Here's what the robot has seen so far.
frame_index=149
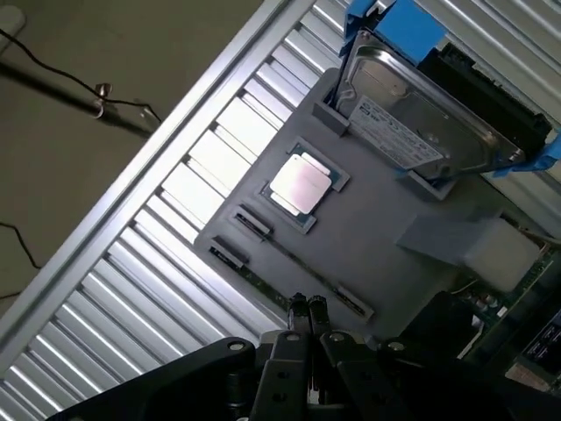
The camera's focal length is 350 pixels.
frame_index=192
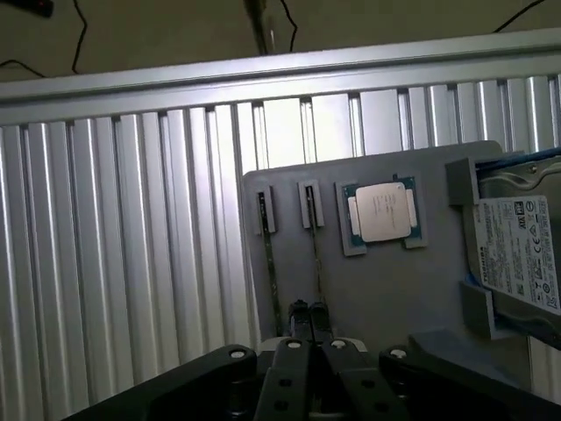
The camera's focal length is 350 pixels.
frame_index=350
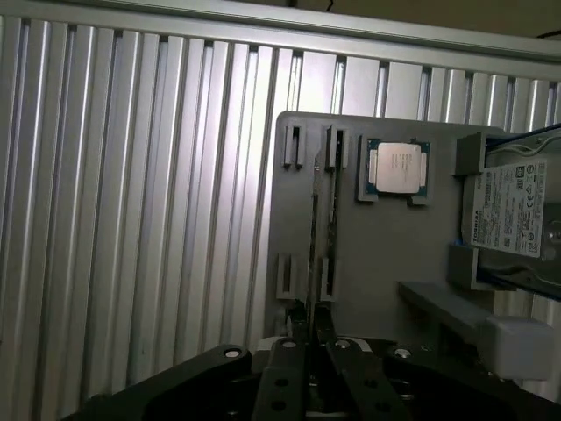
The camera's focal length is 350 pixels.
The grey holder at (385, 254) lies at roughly 301 mm from the camera.
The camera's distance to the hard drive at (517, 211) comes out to 228 mm.
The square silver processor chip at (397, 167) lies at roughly 287 mm from the camera.
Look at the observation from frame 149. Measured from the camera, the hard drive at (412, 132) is 206 mm away.
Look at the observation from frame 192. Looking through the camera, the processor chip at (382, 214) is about 257 mm away.
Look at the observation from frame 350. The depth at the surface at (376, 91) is 311 mm.
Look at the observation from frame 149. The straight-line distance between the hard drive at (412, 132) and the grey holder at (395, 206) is 107 mm.
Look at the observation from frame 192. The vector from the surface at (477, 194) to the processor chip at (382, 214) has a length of 64 mm.
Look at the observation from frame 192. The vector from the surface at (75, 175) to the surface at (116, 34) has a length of 1103 mm.
